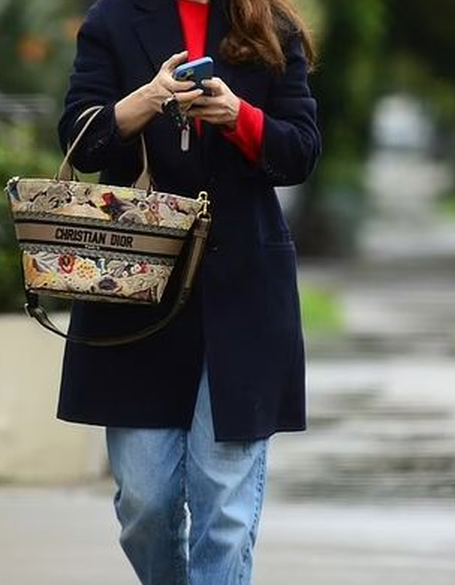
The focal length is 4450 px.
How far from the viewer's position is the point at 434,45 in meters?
62.7

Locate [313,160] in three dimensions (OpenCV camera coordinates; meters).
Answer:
(0.20, -0.31, 10.40)

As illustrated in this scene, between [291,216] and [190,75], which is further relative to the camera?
[291,216]

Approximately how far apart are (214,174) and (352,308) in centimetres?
2926

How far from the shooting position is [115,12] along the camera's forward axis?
10520 mm

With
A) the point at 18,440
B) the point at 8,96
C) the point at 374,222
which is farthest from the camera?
the point at 374,222

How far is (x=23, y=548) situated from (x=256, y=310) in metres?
5.82

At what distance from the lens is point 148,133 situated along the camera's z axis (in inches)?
408

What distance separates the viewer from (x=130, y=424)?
408 inches

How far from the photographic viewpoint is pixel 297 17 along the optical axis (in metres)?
10.6

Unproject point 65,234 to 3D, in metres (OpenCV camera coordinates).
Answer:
(-0.37, -0.13, 10.00)

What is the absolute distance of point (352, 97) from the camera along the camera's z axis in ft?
178

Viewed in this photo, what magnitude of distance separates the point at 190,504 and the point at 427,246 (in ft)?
180

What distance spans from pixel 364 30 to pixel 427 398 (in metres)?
26.5

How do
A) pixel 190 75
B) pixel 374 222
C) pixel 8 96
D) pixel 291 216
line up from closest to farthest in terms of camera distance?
pixel 190 75
pixel 8 96
pixel 291 216
pixel 374 222

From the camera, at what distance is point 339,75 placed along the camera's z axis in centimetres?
5379

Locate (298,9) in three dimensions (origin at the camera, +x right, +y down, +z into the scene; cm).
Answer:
(17, -68, 1073)

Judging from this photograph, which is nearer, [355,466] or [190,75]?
[190,75]

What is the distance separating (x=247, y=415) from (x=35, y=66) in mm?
26548

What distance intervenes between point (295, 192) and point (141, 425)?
48.5 metres

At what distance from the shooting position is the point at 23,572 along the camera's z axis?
1517 centimetres

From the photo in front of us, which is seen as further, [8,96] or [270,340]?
[8,96]

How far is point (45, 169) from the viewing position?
809 inches
